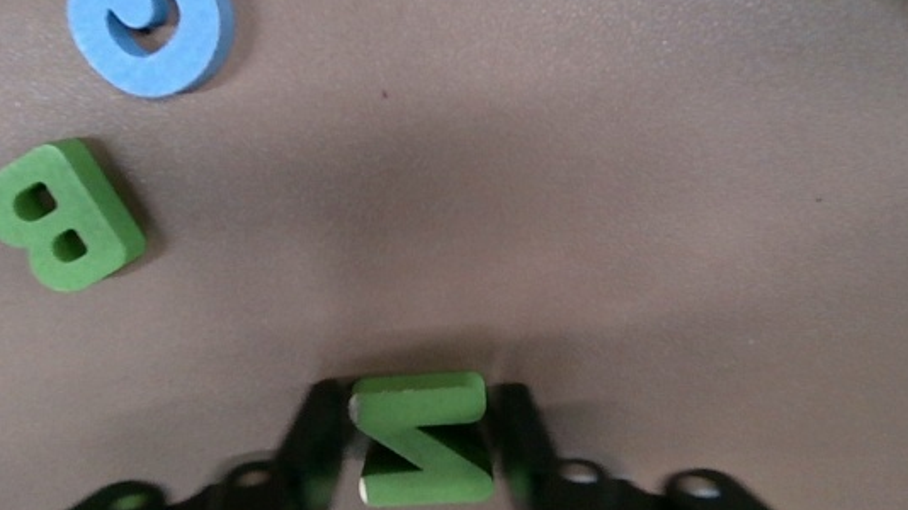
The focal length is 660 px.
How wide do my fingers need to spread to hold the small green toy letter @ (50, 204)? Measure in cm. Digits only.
2.4

